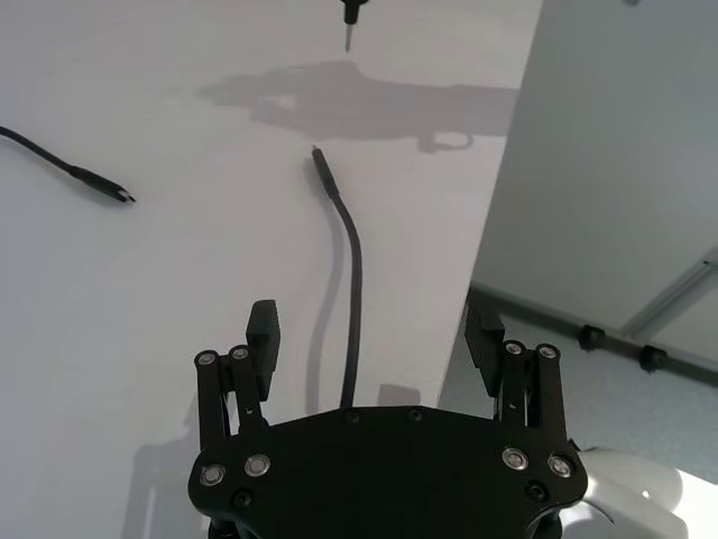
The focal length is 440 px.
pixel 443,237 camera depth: 9.7 inches.
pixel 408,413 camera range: 4.6 inches.
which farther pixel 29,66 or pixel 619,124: Pixel 619,124.
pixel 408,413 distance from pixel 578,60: 28.2 inches.
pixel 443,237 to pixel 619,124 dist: 24.8 inches.
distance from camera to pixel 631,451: 39.6 inches.
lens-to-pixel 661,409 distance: 41.9 inches.
